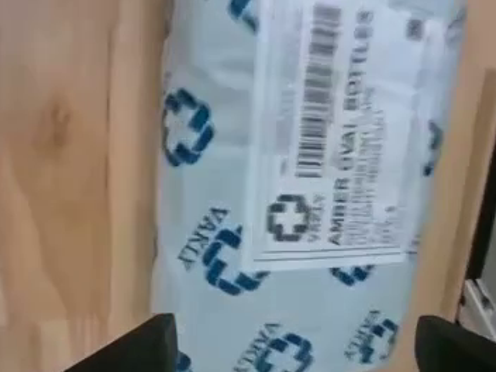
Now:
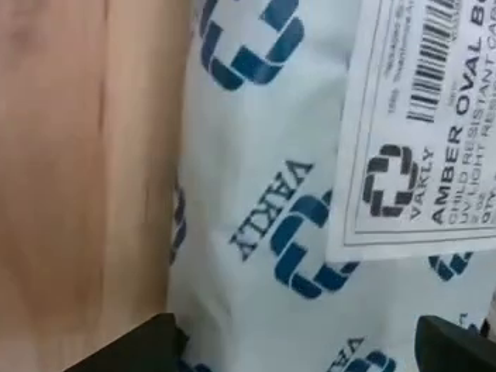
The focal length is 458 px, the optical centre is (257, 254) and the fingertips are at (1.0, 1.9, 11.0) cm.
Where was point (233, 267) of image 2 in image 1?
[178, 273]
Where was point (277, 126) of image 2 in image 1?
[202, 188]
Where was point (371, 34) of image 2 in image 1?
[260, 129]
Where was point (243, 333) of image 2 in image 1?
[187, 316]
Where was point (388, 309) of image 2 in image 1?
[299, 304]
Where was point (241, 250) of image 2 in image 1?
[184, 263]
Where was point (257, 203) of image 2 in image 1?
[192, 235]
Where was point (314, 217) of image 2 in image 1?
[231, 243]
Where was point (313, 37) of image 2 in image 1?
[223, 134]
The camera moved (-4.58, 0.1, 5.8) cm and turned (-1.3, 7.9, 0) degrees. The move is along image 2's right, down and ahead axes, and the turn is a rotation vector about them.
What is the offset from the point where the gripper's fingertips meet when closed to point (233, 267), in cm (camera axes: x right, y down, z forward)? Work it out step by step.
Match in image 1: (178, 273)
Lens distortion: small
Without the rotation = (178, 273) rotated by (1.3, -7.9, 0) degrees = (111, 263)
Disparity in x = 111 − 233 = -122 px
Pixels from centre = 111 − 257 = -146 px
Depth = (focal length × move right − pixels from centre × move ahead) / disparity = (458 × (-4.58) − (-146) × 5.8) / (-122) = (-2097.64 − (-846.8)) / (-122) = -1250.84 / (-122) = 10.3 cm
Right of the camera = (x − centre x) × depth / focal length = (233 − 257) × 10.3 / 458 = -0.5 cm
Down from the camera = (y − centre y) × depth / focal length = (267 − 254) × 10.3 / 458 = 0.3 cm
From the fingertips = (right, down, depth) − fingertips = (-0.5, 0.3, 10.3) − (1.0, 1.9, 11.0) = (-1.5, -1.6, -0.7) cm
Between the fingers? maybe
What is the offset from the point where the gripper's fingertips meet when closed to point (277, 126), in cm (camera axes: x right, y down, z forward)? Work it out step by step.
Match in image 1: (202, 188)
Lens distortion: small
Without the rotation = (202, 188) rotated by (1.3, -7.9, 0) degrees = (136, 175)
Disparity in x = 136 − 277 = -141 px
Pixels from centre = 136 − 257 = -121 px
Depth = (focal length × move right − pixels from centre × move ahead) / disparity = (458 × (-4.58) − (-121) × 5.8) / (-141) = (-2097.64 − (-701.8)) / (-141) = -1395.84 / (-141) = 9.9 cm
Right of the camera = (x − centre x) × depth / focal length = (277 − 257) × 9.9 / 458 = 0.4 cm
Down from the camera = (y − centre y) × depth / focal length = (126 − 254) × 9.9 / 458 = -2.8 cm
From the fingertips = (right, down, depth) − fingertips = (0.4, -2.8, 9.9) − (1.0, 1.9, 11.0) = (-0.6, -4.7, -1.1) cm
Between the fingers? no
